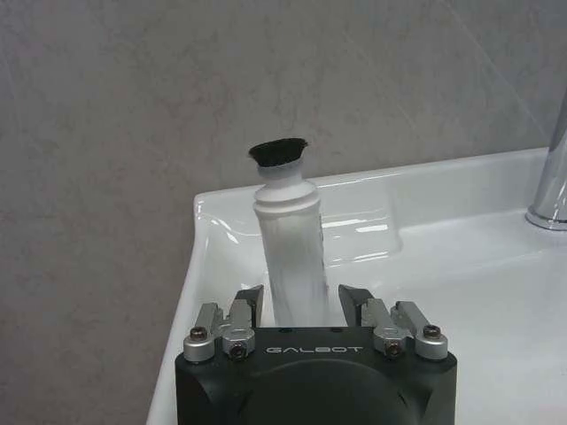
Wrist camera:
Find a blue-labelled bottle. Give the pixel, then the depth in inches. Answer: Not in this picture
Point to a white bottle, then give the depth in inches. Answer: (291, 257), 7.9 inches
